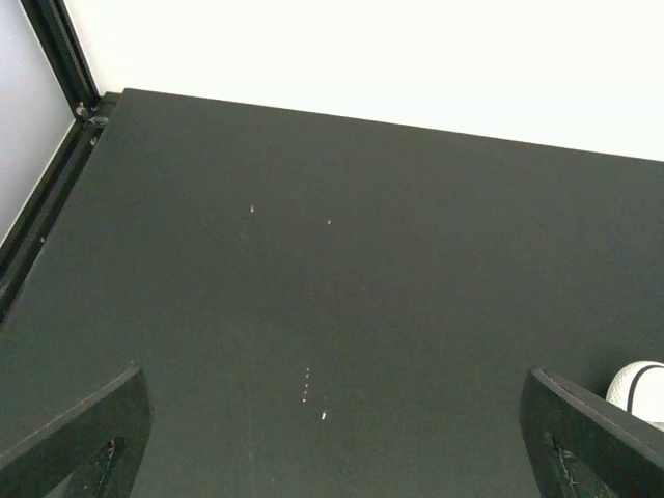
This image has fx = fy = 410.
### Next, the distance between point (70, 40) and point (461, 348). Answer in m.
It's about 0.560 m.

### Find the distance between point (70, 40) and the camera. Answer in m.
I'd estimate 0.475 m.

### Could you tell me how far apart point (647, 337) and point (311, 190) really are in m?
Roughly 0.404 m.

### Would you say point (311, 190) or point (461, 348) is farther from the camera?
I'd go with point (311, 190).

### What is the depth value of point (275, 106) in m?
0.554 m.

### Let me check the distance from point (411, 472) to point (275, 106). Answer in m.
roughly 0.463 m

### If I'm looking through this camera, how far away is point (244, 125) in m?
About 0.525 m from the camera.

